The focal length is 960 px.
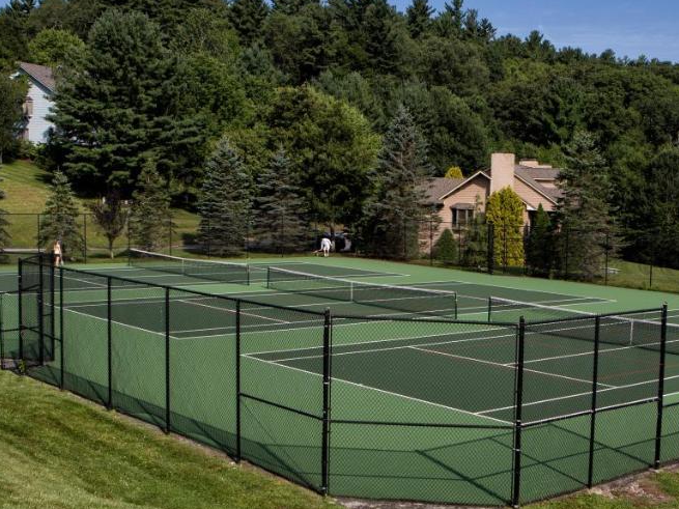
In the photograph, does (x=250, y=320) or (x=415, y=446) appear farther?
(x=250, y=320)

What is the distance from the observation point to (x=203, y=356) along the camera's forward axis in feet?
78.3

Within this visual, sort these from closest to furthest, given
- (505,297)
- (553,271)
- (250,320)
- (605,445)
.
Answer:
1. (605,445)
2. (250,320)
3. (505,297)
4. (553,271)

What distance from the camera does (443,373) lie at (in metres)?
22.6

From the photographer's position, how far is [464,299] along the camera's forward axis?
37.5 metres

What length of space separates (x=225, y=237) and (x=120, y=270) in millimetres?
10585

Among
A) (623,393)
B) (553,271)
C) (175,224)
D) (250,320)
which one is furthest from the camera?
(175,224)

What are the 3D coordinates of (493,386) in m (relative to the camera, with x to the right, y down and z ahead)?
(3.43, 2.92, 21.28)

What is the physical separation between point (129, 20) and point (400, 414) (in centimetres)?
6253

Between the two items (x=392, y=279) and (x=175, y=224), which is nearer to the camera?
(x=392, y=279)

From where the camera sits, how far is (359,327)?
30423 mm

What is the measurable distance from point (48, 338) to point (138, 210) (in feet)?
114

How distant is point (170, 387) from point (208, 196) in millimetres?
40351

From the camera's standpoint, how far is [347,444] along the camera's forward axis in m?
16.5

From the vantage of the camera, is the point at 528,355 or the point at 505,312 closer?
the point at 528,355

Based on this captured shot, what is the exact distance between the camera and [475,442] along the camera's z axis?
1595 centimetres

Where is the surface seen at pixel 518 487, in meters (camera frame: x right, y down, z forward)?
(2.46, 3.20, 13.16)

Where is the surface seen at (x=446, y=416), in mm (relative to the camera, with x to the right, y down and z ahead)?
(2053, 3108, 18469)

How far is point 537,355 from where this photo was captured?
25788 mm

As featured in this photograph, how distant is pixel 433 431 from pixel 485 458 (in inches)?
76.6

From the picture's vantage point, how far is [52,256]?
106 feet

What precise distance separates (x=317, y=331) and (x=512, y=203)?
104 feet

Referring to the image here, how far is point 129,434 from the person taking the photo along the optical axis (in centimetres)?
1641
